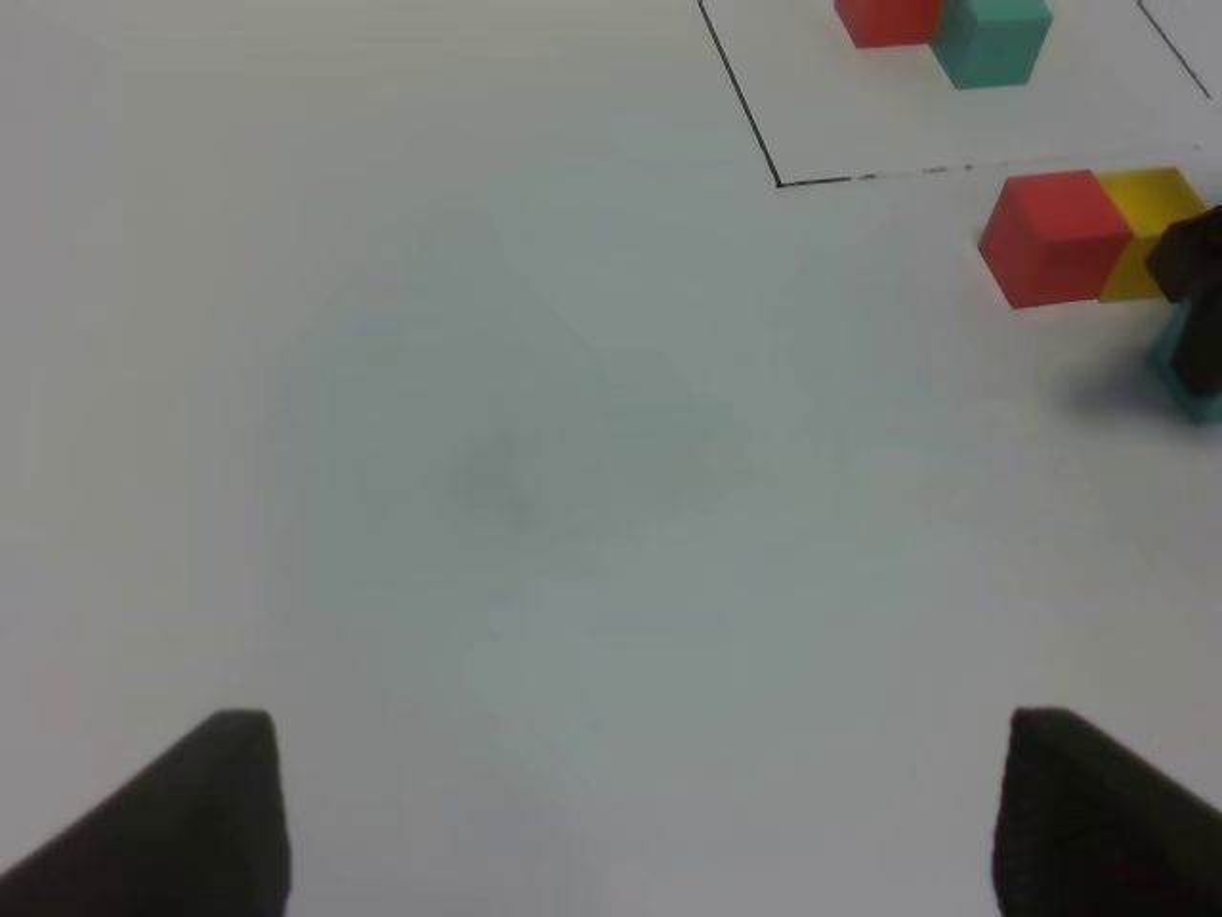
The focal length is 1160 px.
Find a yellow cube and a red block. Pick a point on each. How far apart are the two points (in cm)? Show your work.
Yellow cube: pixel (1152, 199), depth ≈ 48.6 cm
Red block: pixel (1054, 239), depth ≈ 47.7 cm
Offset in the image plane ≈ 4.7 cm
Depth offset = 48.6 - 47.7 = 0.9 cm
Total distance = √(offset in the image plane² + depth offset²) = √(4.7² + 0.9²) = 4.8 cm
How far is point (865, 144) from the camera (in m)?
0.56
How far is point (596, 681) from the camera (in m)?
0.39
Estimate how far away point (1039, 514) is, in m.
0.43
